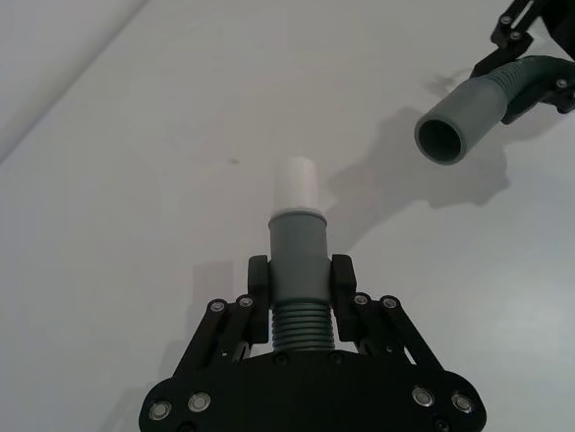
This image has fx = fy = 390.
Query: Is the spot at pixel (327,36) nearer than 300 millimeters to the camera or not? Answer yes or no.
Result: No.
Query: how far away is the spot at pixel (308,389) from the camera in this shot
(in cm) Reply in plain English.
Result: The spot at pixel (308,389) has a depth from the camera of 10.4 centimeters.
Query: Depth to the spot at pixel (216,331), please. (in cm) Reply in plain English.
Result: In this image, the depth of the spot at pixel (216,331) is roughly 13.8 centimeters.
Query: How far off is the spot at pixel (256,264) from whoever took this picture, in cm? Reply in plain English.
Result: Measured from the camera, the spot at pixel (256,264) is 16.1 centimeters away.
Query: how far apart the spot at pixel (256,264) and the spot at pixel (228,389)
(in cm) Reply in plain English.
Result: Straight-line distance, the spot at pixel (256,264) to the spot at pixel (228,389): 6.3 centimeters.
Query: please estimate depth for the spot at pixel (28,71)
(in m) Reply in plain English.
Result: The camera sees the spot at pixel (28,71) at a depth of 0.271 meters.
